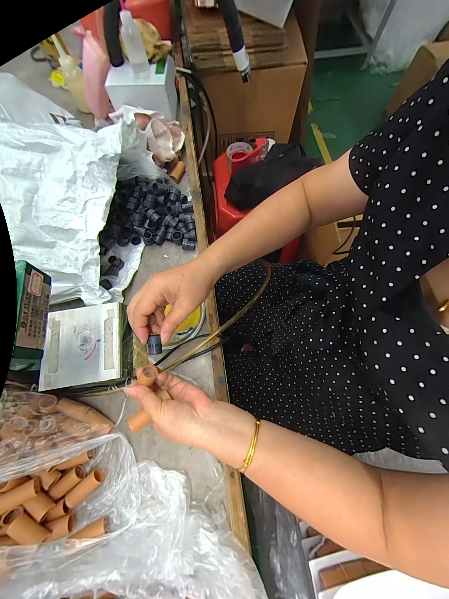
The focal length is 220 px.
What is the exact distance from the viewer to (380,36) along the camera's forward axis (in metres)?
1.364

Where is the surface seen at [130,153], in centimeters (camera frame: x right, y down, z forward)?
(-19.0, -29.3, 44.5)

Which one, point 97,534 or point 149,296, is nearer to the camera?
point 149,296

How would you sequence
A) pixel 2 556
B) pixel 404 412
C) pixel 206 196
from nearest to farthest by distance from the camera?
pixel 404 412, pixel 2 556, pixel 206 196

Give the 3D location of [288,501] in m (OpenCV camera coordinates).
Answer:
(0.068, 0.217, 0.238)

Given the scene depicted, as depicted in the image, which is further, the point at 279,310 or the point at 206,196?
the point at 206,196

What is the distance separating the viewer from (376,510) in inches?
8.54

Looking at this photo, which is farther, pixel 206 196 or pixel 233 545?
pixel 206 196

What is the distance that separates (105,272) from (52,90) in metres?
0.735

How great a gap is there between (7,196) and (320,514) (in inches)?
22.39

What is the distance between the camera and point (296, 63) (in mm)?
614

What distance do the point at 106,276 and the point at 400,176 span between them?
429mm

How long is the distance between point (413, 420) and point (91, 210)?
43.9 centimetres

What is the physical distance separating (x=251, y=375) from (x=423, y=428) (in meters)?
0.341

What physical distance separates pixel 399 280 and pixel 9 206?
0.500 m

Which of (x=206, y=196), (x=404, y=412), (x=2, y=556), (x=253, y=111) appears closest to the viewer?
(x=404, y=412)

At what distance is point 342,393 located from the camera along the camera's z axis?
0.953ft

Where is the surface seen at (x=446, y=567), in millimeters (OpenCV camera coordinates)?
(174, 210, 174)

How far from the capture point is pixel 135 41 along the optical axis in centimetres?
45.5

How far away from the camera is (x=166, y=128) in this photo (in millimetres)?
477

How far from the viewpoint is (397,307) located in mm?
175

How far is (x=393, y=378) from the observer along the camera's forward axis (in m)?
0.166

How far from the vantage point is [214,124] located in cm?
76.3
